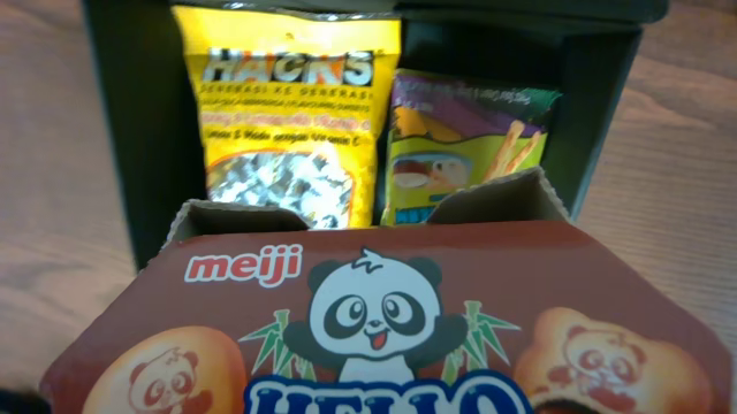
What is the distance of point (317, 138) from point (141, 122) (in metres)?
0.08

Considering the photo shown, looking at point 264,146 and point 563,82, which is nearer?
point 563,82

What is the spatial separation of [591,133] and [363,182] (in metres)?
0.10

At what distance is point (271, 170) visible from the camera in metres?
0.20

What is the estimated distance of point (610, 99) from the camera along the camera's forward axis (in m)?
0.12

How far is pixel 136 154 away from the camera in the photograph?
178 millimetres

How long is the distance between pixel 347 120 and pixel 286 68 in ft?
0.13

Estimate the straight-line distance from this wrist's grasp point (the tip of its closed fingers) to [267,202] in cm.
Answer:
12.7

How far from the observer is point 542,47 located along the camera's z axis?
0.18 m

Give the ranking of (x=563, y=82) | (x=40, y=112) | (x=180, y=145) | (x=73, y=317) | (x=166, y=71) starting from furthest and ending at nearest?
(x=73, y=317)
(x=40, y=112)
(x=180, y=145)
(x=166, y=71)
(x=563, y=82)

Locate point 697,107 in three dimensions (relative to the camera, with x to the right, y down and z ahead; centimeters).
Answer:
(16.5, -4.9, 18.4)

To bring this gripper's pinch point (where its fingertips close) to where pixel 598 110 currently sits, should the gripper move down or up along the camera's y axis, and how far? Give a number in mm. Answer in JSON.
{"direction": "up", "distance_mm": 68}

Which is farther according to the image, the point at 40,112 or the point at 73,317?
the point at 73,317

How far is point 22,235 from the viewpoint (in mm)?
306

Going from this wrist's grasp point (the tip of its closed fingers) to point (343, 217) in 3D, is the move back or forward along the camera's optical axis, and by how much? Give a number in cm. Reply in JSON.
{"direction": "forward", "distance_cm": 10.9}

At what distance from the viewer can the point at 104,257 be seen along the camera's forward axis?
299 millimetres

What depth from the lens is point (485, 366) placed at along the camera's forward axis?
63 mm

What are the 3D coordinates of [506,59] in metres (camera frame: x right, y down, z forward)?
(0.070, -0.073, 0.185)

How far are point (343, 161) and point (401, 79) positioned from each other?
0.05m

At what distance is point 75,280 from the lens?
316 millimetres

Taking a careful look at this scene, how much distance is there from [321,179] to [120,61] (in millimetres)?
103

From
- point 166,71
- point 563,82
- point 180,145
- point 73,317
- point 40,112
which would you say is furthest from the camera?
point 73,317

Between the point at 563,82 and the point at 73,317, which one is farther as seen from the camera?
the point at 73,317

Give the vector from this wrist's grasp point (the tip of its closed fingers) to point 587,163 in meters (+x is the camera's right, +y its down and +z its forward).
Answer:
(0.080, -0.050, 0.039)

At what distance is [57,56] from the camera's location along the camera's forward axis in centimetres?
23.6

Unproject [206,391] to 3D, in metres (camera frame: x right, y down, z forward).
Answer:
(-0.027, 0.031, 0.062)

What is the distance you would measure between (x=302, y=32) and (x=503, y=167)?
0.12m
